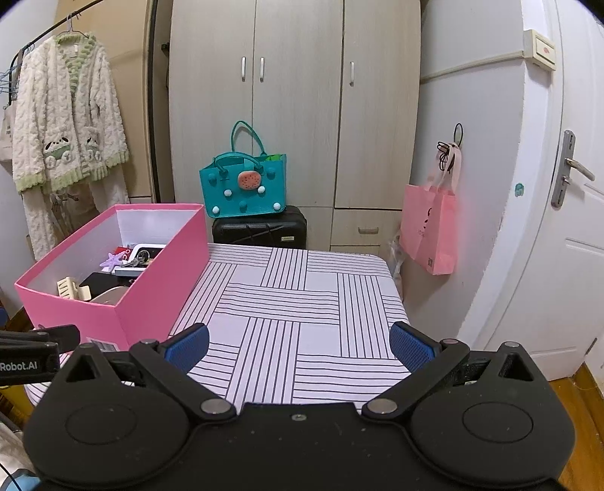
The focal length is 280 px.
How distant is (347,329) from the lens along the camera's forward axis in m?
0.391

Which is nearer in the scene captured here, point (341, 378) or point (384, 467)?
point (384, 467)

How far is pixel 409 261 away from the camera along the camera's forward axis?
1.230 metres

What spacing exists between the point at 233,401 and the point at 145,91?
136.7cm

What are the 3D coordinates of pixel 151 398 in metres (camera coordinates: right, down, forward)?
(-0.034, 0.032, 0.054)

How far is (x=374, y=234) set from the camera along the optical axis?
1.347 metres

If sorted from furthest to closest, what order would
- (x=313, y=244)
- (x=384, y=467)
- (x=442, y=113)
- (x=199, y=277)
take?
(x=313, y=244) > (x=442, y=113) > (x=199, y=277) > (x=384, y=467)

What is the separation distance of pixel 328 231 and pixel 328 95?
623mm

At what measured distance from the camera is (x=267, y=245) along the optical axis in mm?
1070

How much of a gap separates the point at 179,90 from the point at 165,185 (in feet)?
1.763

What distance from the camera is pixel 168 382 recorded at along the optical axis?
63 millimetres

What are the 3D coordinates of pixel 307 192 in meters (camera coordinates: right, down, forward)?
(0.044, -0.311, 1.216)

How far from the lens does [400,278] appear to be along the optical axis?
50.24 inches

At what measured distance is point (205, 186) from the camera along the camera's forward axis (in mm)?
974

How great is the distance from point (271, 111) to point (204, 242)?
0.791m

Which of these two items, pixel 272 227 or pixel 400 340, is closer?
pixel 400 340

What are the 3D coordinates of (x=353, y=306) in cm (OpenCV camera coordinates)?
(8.8, 6.9, 43.7)

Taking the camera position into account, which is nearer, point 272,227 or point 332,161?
point 272,227

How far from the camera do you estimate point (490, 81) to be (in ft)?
1.803

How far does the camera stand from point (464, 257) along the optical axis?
787 millimetres

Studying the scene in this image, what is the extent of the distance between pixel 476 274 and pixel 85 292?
946 millimetres

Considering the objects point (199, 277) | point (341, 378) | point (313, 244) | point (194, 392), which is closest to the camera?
point (194, 392)

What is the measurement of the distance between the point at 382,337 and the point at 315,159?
0.942 metres
